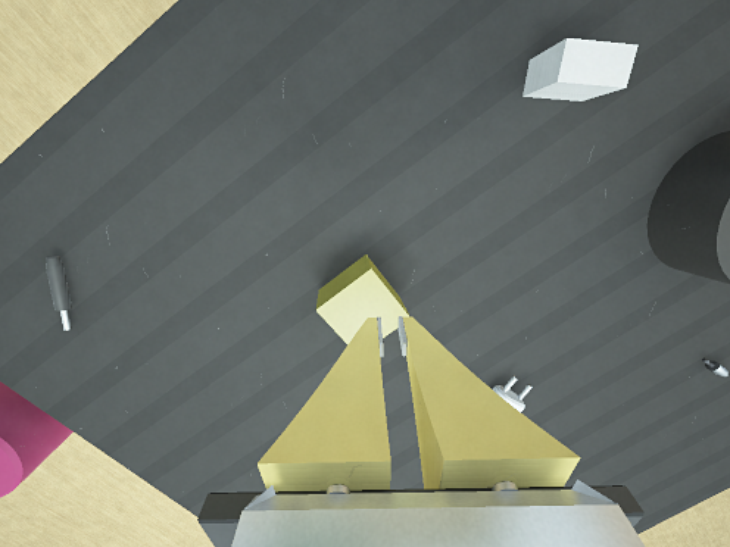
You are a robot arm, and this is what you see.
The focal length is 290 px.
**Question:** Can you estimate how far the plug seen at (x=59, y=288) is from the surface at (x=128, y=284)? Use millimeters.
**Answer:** 43

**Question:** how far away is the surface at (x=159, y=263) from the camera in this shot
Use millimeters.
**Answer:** 223

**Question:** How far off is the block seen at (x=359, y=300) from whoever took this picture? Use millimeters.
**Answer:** 206

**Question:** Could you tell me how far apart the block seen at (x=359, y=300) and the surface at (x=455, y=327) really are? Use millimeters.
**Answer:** 106

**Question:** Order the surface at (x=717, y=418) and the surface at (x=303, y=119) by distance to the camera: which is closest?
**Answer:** surface at (x=303, y=119)

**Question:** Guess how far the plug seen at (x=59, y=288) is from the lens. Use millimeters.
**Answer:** 214

